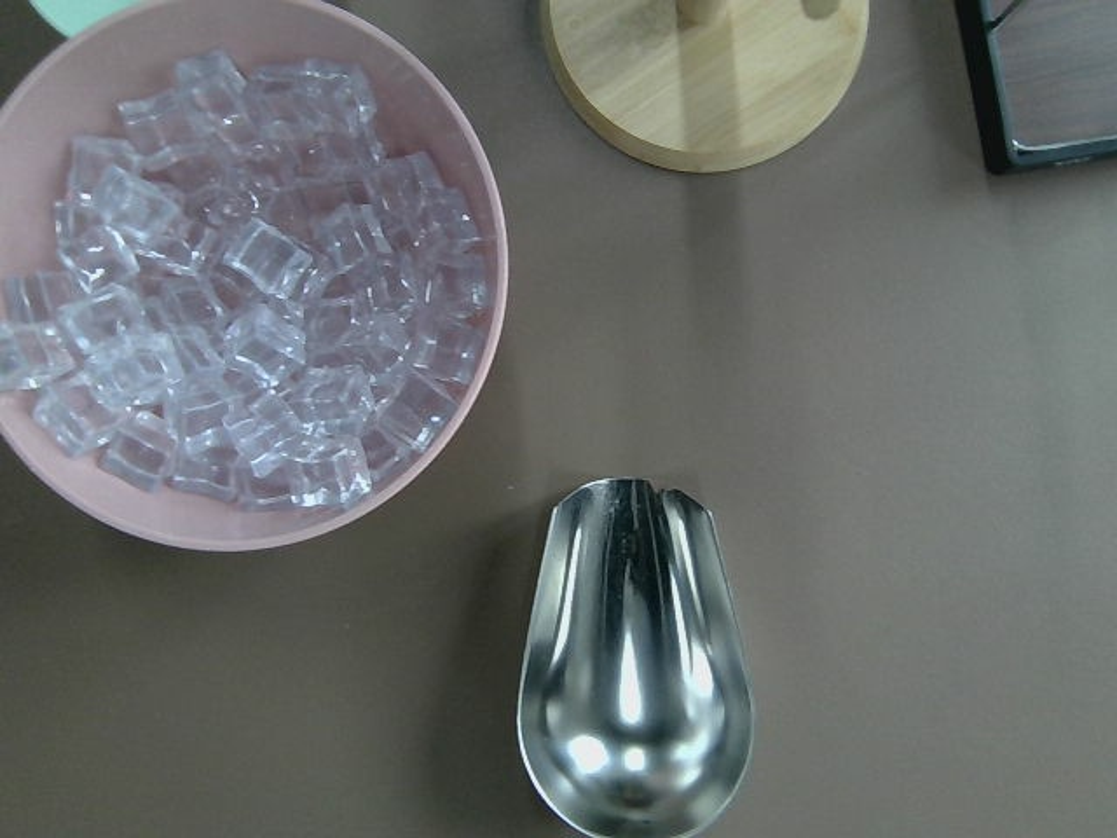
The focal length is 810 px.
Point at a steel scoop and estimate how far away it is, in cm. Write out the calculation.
Position in the image: (634, 720)
Edges: (524, 658), (744, 658)
Size in pixels = 744 - 524 = 220 px
Real size: about 9.8 cm
Depth = focal length * real size / size in pixels = 810 * 9.8 / 220 = 36.1 cm
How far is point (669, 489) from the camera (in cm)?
38.0
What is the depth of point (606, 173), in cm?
38.7
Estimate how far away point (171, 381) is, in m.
0.317
